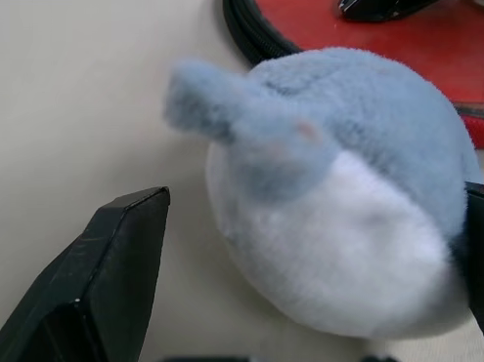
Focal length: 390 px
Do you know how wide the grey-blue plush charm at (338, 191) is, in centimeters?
About 5.7 cm

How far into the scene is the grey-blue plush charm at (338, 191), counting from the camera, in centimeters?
About 7.4 cm

